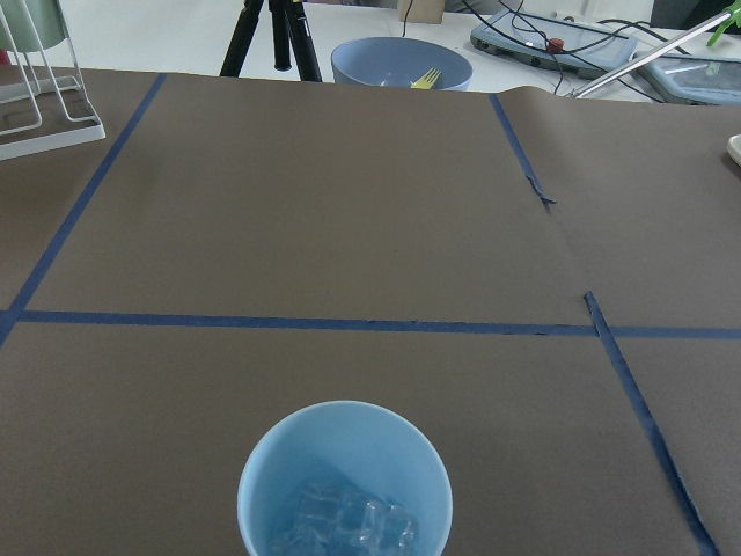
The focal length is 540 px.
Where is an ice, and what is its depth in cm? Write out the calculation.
Location: (338, 520)
Opposite edges: (293, 518), (413, 518)
Span in pixels = 413 - 293 = 120 px
True span ~ 5.6 cm
Distance = focal length * true span / span in pixels = 540 * 5.6 / 120 = 25.2 cm
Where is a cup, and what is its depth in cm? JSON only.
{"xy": [330, 443], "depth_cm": 24.2}
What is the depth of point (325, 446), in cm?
24.3
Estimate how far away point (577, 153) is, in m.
0.57
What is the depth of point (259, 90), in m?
0.63
